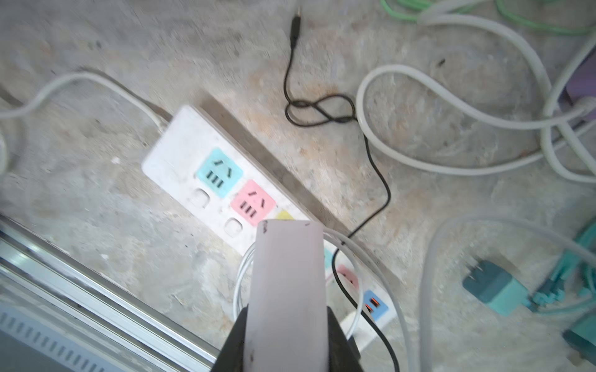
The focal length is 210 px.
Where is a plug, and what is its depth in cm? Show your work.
Pixel: (493, 285)
Endpoints: (484, 303), (509, 273)
Span in the image = sqrt((509 - 484)**2 + (303 - 273)**2) = 39 px
Real span ~ 4.1 cm
Depth = focal length * real span / span in the image = 210 * 4.1 / 39 = 22.1 cm
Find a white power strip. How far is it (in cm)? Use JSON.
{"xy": [197, 163], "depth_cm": 19.9}
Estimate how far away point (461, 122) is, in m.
0.221
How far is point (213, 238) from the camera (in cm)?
24.7
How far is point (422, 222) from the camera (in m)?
0.244
